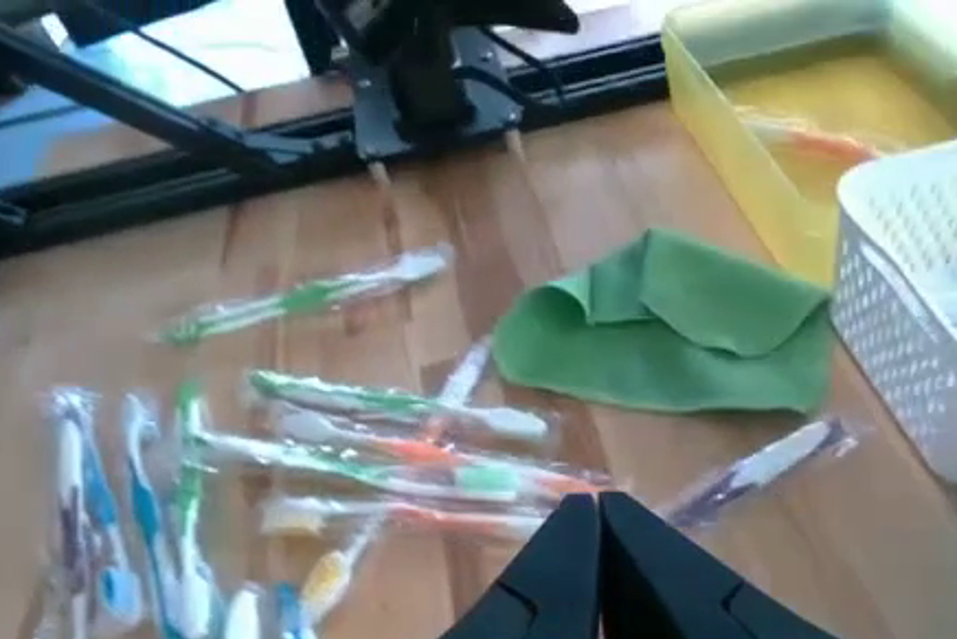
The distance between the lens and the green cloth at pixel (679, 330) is 0.389 meters.
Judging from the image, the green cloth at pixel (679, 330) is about 0.171 meters long.
